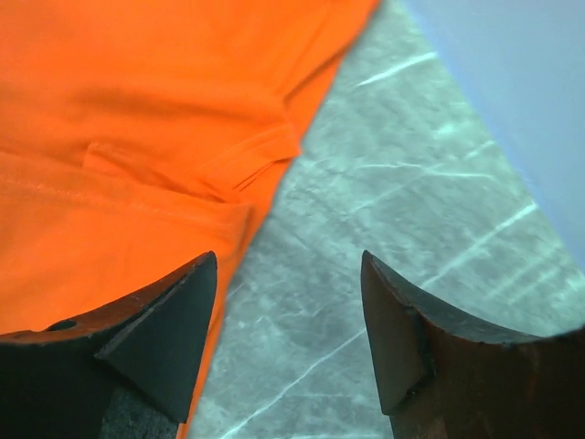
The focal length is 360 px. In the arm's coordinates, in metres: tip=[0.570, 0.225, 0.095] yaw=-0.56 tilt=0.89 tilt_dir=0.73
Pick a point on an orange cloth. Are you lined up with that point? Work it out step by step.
Orange cloth: pixel (155, 116)
Going straight down, the gripper lands at: (252, 243)
Gap right in the image ~ -0.053 m
Gap up in the image ~ 0.068 m
Image right, in the arm's axes = (cos(yaw), sin(yaw)) = (cos(-0.56), sin(-0.56)) = (0.847, -0.531)
Image up, in the arm's axes = (-sin(yaw), cos(yaw)) = (0.531, 0.847)
Move = gap right * image right + gap up * image up = -0.053 * (0.847, -0.531) + 0.068 * (0.531, 0.847) = (-0.009, 0.086) m
Target = tip + move = (0.570, 0.225) + (-0.009, 0.086) = (0.561, 0.311) m
Length of the move = sqrt((-0.009)**2 + 0.086**2) = 0.086 m
Lined up (within 0.02 m)? 0.086 >= 0.02, so no
